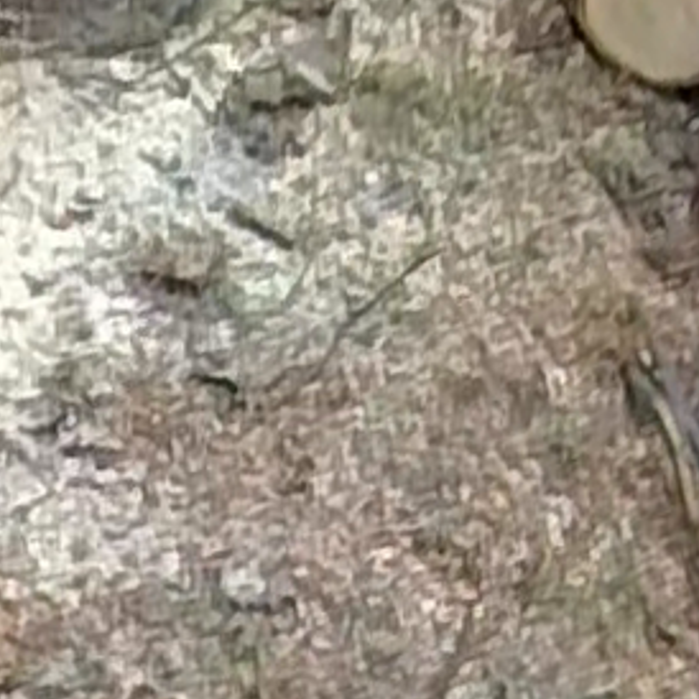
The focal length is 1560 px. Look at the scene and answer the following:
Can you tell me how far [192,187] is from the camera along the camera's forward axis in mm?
1192

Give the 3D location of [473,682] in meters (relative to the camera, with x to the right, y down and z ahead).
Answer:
(0.073, 0.197, 0.911)

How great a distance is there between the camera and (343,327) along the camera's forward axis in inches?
44.41

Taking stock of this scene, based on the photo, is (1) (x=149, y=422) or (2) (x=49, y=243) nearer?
(1) (x=149, y=422)

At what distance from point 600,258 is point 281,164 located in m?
0.259

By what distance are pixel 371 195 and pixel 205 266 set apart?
19.6 cm

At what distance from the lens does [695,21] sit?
138.7 centimetres

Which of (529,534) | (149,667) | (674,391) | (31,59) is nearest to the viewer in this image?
(149,667)

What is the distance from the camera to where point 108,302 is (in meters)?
1.080

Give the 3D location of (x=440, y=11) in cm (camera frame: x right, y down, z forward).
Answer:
(8.2, -30.6, 146.0)

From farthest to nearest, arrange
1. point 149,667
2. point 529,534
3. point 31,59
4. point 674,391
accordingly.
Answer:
1. point 31,59
2. point 674,391
3. point 529,534
4. point 149,667

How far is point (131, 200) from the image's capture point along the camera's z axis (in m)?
1.154

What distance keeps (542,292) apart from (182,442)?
1.041ft

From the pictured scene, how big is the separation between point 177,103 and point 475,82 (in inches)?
11.06

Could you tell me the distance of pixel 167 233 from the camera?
1119 mm

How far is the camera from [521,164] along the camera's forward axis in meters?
1.302

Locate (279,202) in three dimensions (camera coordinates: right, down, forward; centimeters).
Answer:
(-5.4, -11.1, 120.9)

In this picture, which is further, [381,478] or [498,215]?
[498,215]

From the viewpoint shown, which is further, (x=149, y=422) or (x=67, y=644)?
(x=149, y=422)

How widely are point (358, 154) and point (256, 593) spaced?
0.453m

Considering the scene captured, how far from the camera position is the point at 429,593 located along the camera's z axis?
95.9 cm

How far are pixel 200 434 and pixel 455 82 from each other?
19.56 inches

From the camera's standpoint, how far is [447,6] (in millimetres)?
1470
